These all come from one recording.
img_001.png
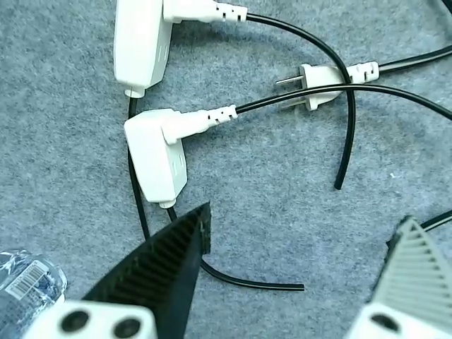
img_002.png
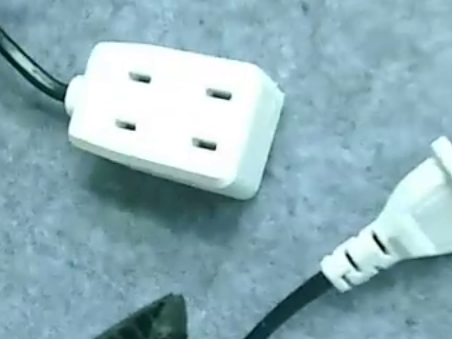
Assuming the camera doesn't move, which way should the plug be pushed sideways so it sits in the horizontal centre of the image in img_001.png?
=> right
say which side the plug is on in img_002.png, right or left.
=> right
